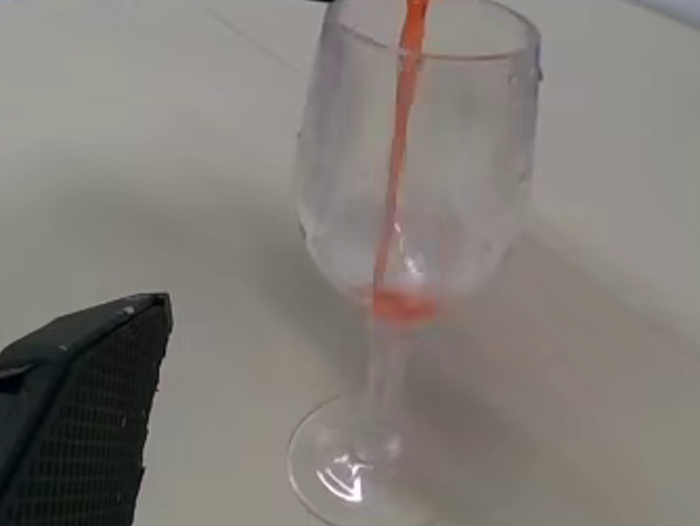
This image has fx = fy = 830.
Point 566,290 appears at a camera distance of 43 cm.
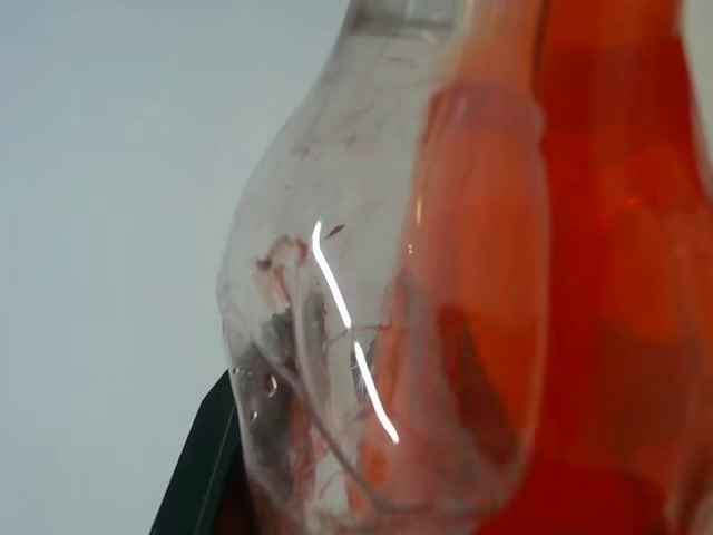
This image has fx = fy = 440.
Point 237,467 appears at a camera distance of 7 cm.
